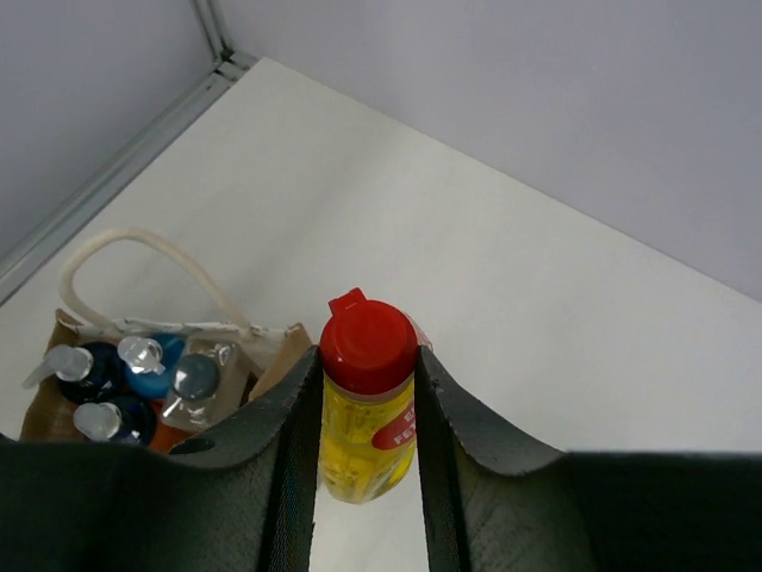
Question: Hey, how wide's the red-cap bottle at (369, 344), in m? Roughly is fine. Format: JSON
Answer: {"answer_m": 0.03}

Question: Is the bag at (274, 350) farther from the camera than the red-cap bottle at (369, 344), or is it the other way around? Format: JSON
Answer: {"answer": "bag"}

